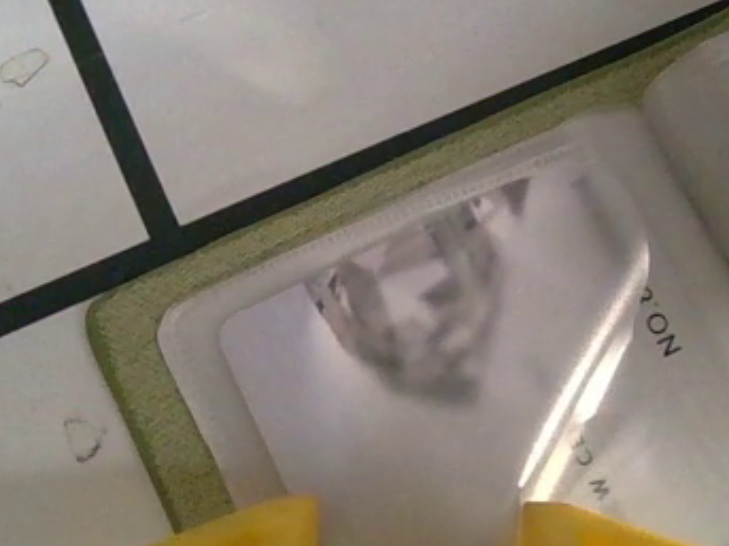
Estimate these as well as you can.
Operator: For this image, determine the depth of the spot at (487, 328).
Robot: Depth: 103 mm.
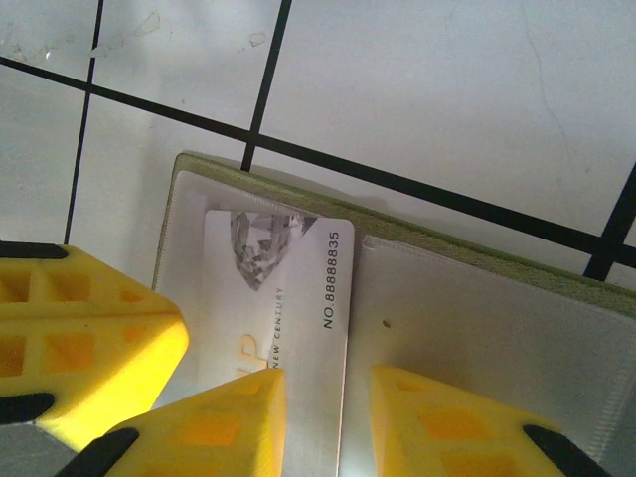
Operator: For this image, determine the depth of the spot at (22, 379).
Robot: Depth: 83 mm.
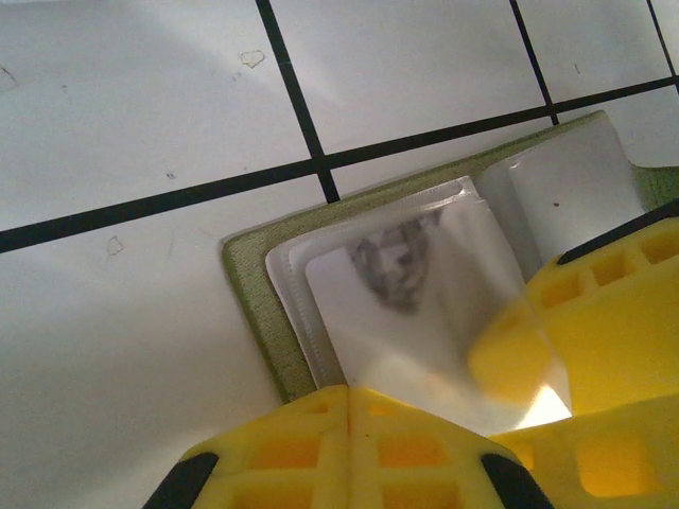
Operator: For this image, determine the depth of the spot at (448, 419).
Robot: Depth: 103 mm.
